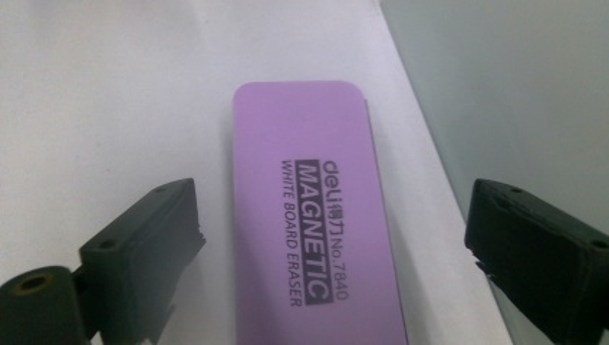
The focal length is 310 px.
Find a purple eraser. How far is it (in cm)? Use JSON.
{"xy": [318, 295], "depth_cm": 9.3}
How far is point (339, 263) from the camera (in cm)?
9.7
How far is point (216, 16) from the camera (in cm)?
15.8
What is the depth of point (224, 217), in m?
0.125
